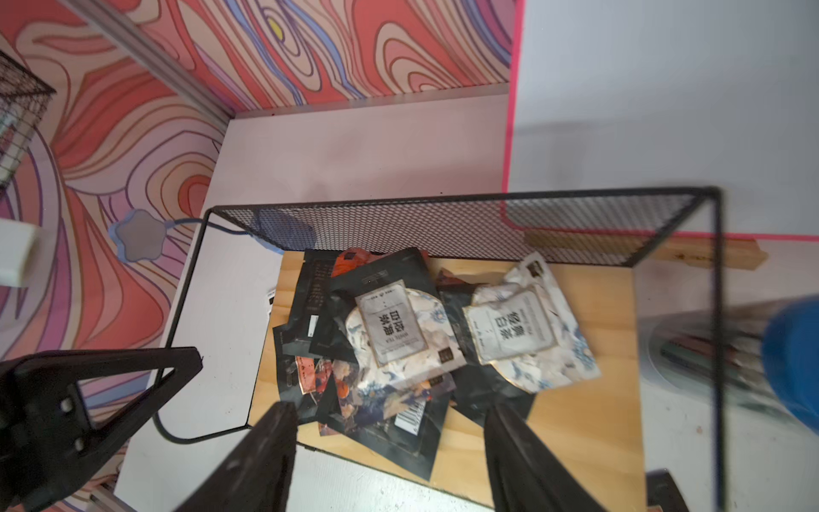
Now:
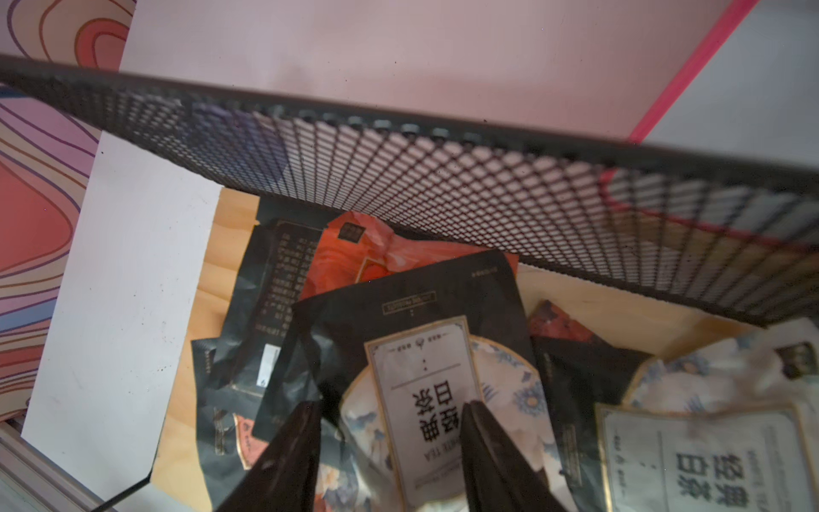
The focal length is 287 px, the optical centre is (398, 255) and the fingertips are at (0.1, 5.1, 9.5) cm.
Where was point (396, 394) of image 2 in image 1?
[371, 317]
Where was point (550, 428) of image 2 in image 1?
[450, 327]
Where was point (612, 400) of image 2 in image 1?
[468, 304]
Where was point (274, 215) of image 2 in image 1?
[311, 257]
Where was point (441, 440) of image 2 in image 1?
[394, 334]
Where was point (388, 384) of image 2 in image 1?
[367, 313]
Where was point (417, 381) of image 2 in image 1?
[381, 311]
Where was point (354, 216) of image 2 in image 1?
[350, 249]
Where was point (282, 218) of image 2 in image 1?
[316, 257]
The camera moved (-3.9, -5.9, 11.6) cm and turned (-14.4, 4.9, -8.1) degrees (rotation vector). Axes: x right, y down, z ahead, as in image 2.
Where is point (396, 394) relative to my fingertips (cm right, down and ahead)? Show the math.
In image 1: (371, 317)
Lens distortion: small
Corrected for the turn = (371, 317) rotated by (14.4, -4.9, 8.1) degrees = (343, 238)
Disparity in y = 238 - 394 = -156 px
Pixels from centre = 238 - 255 = -17 px
Depth = (focal length * move down - pixels from centre * move ahead) / disparity = (287 * (-5.9) - (-17) * 11.6) / (-156) = (-1693.3 - (-197.2)) / (-156) = -1496.1 / (-156) = 9.6 cm
Right of the camera ~ -0.1 cm
Down from the camera ~ 4.3 cm
From the fingertips = (right, down, depth) - fingertips = (-0.1, 4.3, 9.6) - (0.1, 5.1, 9.5) = (-0.2, -0.8, 0.1) cm
Is that point where the fingertips would close? yes
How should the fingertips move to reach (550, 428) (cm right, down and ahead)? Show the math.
In image 1: (450, 327)
Lens distortion: small
Corrected for the turn = (450, 327) rotated by (14.4, -4.9, 8.1) degrees = (418, 258)
Disparity in y = 258 - 428 = -170 px
Pixels from centre = 258 - 255 = 3 px
Depth = (focal length * move down - pixels from centre * move ahead) / disparity = (287 * (-5.9) - 3 * 11.6) / (-170) = (-1693.3 - 34.8) / (-170) = -1728.1 / (-170) = 10.2 cm
Right of the camera ~ 5.5 cm
Down from the camera ~ 5.8 cm
From the fingertips = (right, down, depth) - fingertips = (5.5, 5.8, 10.2) - (0.1, 5.1, 9.5) = (5.4, 0.7, 0.7) cm
Is that point where the fingertips would close? no
